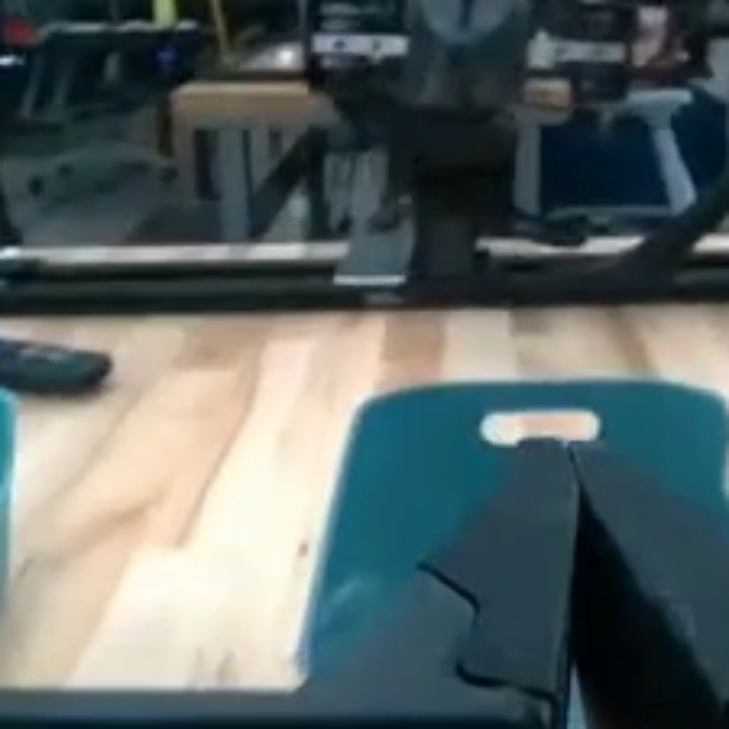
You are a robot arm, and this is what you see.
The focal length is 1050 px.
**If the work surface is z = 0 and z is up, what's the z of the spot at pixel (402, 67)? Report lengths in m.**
Approximately 0.187 m

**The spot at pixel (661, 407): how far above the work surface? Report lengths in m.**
Approximately 0.072 m

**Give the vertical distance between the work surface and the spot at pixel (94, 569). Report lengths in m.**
Approximately 0.000 m

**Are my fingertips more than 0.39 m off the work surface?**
No

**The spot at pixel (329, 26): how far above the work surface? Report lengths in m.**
Approximately 0.208 m

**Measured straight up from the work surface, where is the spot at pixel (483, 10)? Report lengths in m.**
Approximately 0.217 m

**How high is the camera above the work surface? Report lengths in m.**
Approximately 0.248 m

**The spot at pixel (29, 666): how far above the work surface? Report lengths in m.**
Approximately 0.000 m

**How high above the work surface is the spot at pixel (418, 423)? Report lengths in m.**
Approximately 0.069 m

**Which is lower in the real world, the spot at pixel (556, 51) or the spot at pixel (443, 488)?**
The spot at pixel (443, 488)

